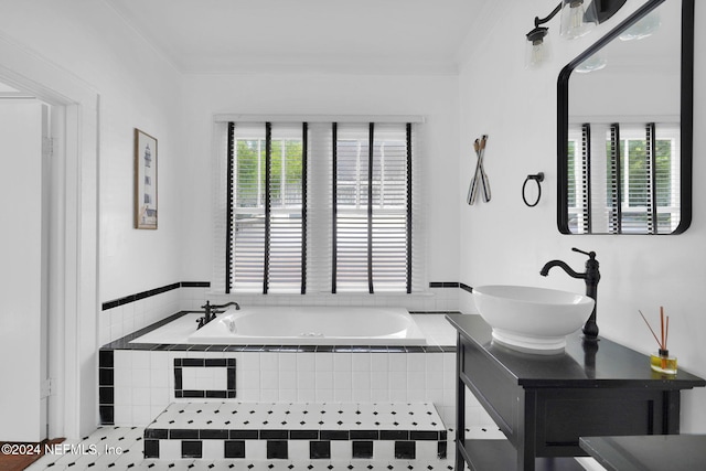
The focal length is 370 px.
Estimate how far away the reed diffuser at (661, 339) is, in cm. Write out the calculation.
Edge pixels: (660, 306), (675, 375)
Actual size ≈ 18.8 cm
Size in the image = √((675 − 660)² + (375 − 306)²) = 71 px
Distance = focal length × actual size ÷ size in the image = 370 × 18.8 ÷ 71 = 98.0 cm
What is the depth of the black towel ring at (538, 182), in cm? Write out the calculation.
Edge pixels: (538, 172), (532, 207)
Actual size ≈ 18.6 cm
Size in the image = √((538 − 532)² + (207 − 172)²) = 36 px
Distance = focal length × actual size ÷ size in the image = 370 × 18.6 ÷ 36 = 191.2 cm
